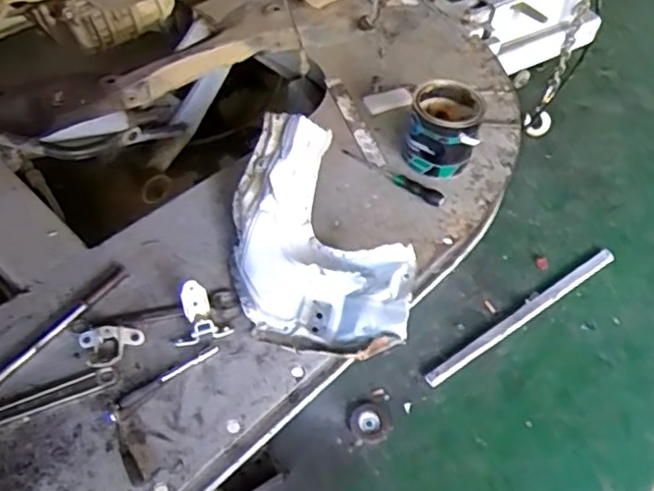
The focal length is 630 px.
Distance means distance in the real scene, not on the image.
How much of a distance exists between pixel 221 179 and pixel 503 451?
94.8cm

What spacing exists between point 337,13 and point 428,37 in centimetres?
78.7

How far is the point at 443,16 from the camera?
186.3 centimetres

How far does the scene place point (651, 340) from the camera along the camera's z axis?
1.78 metres

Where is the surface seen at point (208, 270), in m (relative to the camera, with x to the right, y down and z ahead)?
(-0.233, 0.049, 1.227)

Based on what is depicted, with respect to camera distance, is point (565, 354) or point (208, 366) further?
point (565, 354)

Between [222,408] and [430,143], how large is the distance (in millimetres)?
726

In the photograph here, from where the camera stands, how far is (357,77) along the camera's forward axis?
1713 mm

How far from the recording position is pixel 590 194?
7.139 ft

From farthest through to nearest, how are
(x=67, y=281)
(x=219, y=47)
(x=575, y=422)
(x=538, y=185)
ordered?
(x=538, y=185), (x=575, y=422), (x=67, y=281), (x=219, y=47)

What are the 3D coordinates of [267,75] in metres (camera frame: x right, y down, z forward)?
(-0.233, -0.662, 2.442)

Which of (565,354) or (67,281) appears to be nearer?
(67,281)

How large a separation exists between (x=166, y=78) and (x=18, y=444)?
64.2 cm

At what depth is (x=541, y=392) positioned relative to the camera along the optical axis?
1.67 metres

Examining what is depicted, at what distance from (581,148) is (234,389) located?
1831mm

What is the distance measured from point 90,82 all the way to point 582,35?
67.64 inches

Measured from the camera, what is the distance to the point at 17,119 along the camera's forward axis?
1042 millimetres

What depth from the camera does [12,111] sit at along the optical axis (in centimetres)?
103.8

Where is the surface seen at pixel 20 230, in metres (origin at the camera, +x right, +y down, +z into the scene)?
(-0.625, -0.031, 1.266)

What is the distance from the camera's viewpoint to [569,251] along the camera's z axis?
1973mm

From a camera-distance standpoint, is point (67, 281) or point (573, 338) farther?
point (573, 338)

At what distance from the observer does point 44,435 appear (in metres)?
1.00

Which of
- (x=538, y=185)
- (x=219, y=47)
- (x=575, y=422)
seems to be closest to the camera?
(x=219, y=47)
